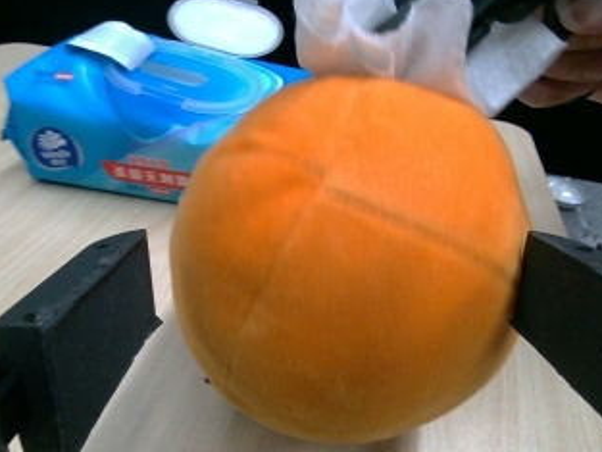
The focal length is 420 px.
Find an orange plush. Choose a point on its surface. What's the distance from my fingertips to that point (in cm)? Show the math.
Where the fingertips would meet: pixel (314, 203), depth ≈ 10.8 cm
Orange plush: pixel (351, 226), depth ≈ 7.7 cm
Forward = object depth - fingertip depth = 7.7 - 10.8 = -3.1 cm
Right of the fingertips ≈ 0.5 cm
Down from the fingertips ≈ 0.5 cm
Total distance = √(forward² + right² + down²) = √((-3.1)² + 0.5² + 0.5²) = 3.2 cm
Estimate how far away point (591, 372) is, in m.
0.075
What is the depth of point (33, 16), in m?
0.981
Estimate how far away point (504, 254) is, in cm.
8.8
